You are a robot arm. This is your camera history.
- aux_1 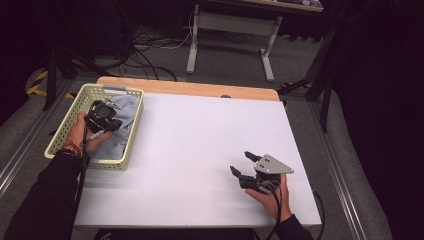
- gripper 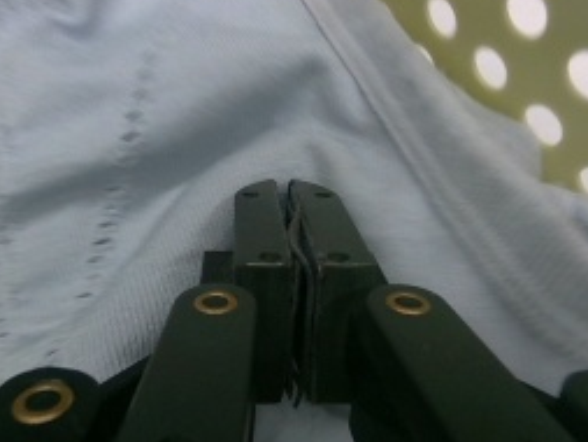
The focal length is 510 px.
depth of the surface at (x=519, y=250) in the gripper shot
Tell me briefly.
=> The camera is 0.110 m from the surface at (x=519, y=250) in the gripper shot.
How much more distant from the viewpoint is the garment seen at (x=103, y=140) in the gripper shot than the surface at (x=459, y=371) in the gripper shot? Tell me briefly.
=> It's 0.074 m farther away.
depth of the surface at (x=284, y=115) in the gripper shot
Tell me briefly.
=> Close to 0.146 m.
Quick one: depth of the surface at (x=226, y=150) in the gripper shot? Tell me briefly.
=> It's roughly 0.144 m from the lens.
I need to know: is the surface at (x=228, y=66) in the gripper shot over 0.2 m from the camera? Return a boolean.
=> False
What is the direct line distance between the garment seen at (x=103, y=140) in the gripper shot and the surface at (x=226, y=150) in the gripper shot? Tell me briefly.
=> Somewhere around 0.035 m.
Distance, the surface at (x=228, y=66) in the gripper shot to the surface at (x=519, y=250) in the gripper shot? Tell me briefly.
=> The distance is about 0.087 m.
